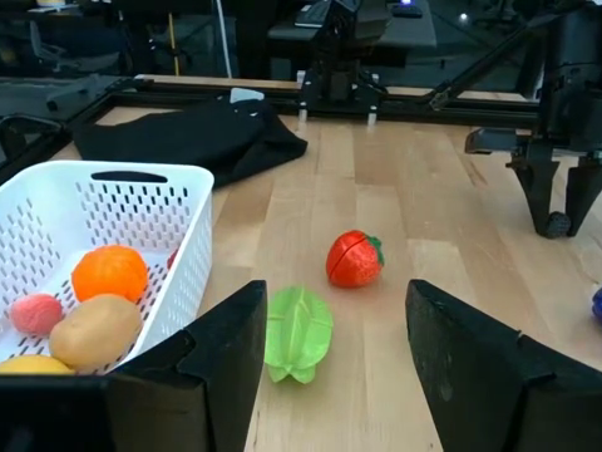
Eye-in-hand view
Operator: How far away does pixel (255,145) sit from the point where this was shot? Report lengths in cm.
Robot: Approximately 49.9 cm.
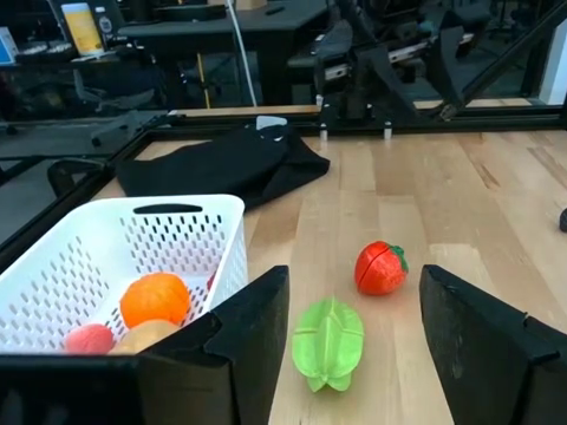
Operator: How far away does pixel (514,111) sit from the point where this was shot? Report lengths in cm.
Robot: Approximately 63.0 cm.
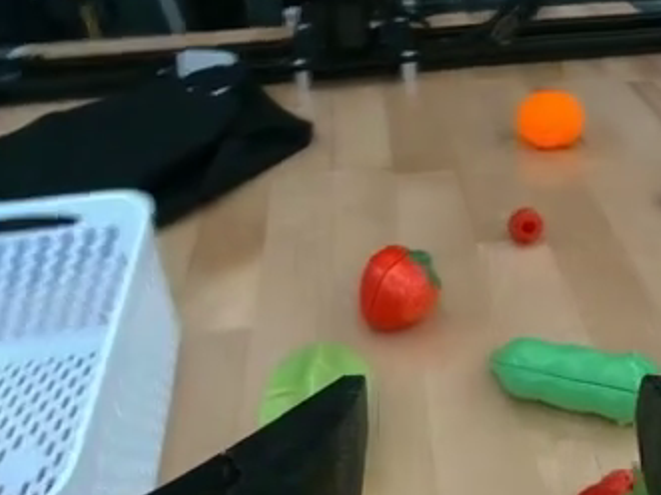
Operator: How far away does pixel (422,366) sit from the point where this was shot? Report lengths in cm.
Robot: Approximately 33.9 cm.
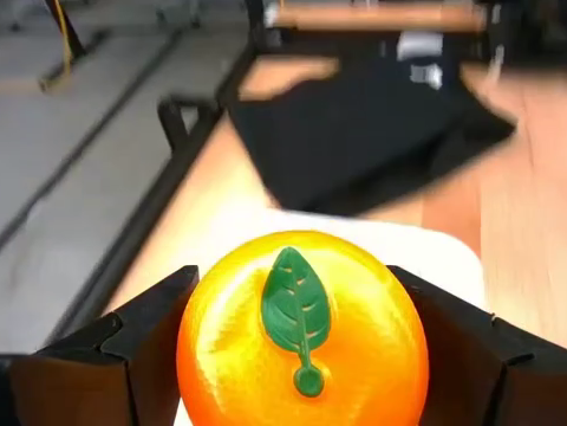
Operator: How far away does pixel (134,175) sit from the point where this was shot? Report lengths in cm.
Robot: Approximately 170.4 cm.
